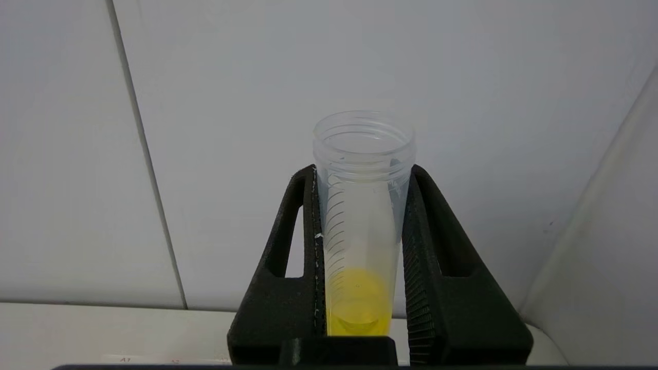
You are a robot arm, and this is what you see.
(1) What is the depth separation between the spot at pixel [85, 54] and the spot at pixel [597, 144], the farther of the two in millimetres? No need to be exact.
Solution: 52
(2) How far off is the spot at pixel [240, 129] from the spot at pixel [55, 161] in millimetres? No need to be exact.
Solution: 164
(3) What's the length of the vector from the spot at pixel [287, 112] to the spot at pixel [85, 54] in millimetres? No need to be exact.
Solution: 148
